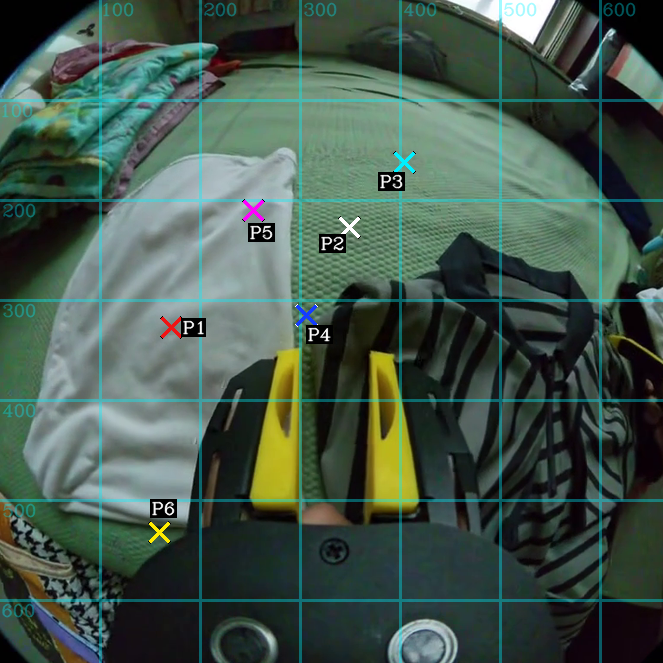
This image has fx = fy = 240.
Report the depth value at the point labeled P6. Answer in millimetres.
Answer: 149 mm
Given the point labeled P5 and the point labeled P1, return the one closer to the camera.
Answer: The point labeled P1
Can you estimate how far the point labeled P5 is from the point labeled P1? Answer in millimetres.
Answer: 148 mm
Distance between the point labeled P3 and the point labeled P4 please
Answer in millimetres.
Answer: 328 mm
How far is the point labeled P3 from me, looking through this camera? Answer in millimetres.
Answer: 348 mm
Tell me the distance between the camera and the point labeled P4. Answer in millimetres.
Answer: 226 mm
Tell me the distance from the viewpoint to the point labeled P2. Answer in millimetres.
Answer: 268 mm
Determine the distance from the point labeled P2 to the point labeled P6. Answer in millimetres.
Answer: 385 mm
